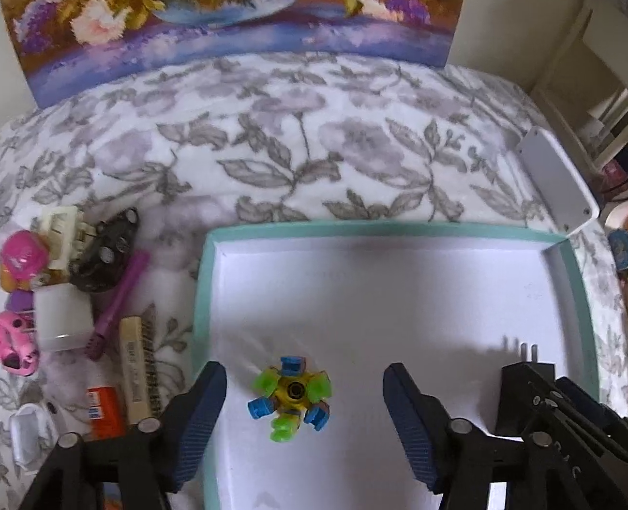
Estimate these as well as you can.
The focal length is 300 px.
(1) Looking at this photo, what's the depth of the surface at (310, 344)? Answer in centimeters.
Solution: 16.7 centimeters
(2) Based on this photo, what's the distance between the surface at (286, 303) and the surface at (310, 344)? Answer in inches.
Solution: 1.1 inches
